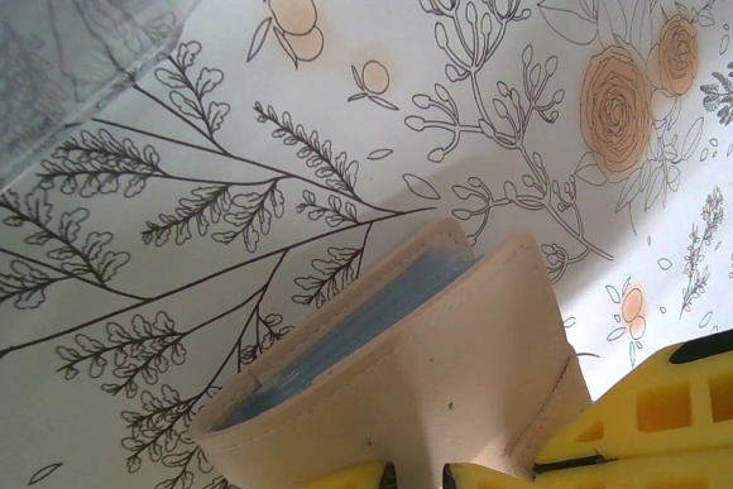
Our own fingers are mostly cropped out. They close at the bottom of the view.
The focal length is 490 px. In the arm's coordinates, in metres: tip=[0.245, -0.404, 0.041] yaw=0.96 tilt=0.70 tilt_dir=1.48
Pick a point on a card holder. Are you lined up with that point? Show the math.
Card holder: pixel (430, 367)
Where the gripper would land if lowered straight down: (414, 482)
Gap right in the picture ~ 0.003 m
Gap up in the picture ~ 0.023 m
Picture right, in the arm's axes = (cos(yaw), sin(yaw)) = (cos(0.96), sin(0.96)) = (0.574, 0.819)
Picture up, in the arm's axes = (-sin(yaw), cos(yaw)) = (-0.819, 0.574)
Move = gap right * picture right + gap up * picture up = 0.003 * (0.574, 0.819) + 0.023 * (-0.819, 0.574) = (-0.017, 0.016) m
Target = tip + move = (0.245, -0.404) + (-0.017, 0.016) = (0.228, -0.388) m
Distance to move = sqrt((-0.017)**2 + 0.016**2) = 0.023 m
Lined up (within 0.02 m)? 0.023 >= 0.02, so no
